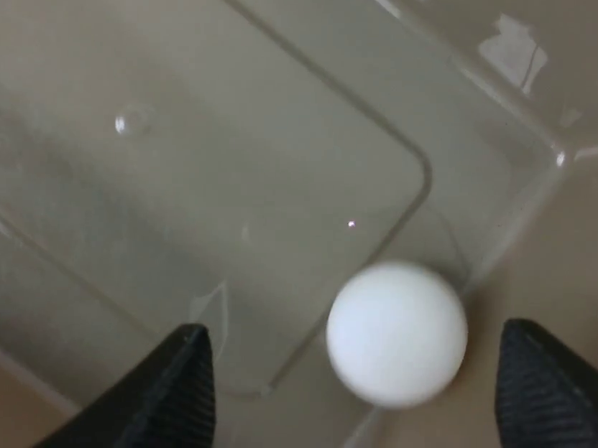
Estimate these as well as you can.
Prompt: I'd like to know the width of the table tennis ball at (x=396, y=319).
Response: about 1.5 in

